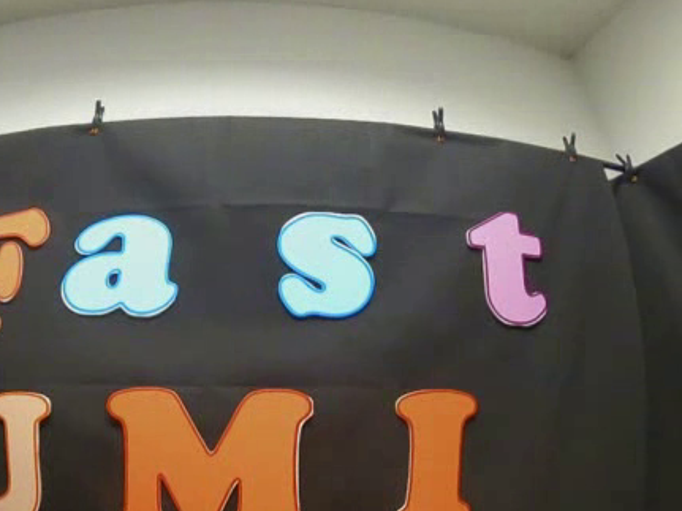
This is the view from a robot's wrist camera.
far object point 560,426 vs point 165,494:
point 560,426
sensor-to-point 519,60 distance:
249cm
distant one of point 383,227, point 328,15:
point 328,15
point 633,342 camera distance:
117cm
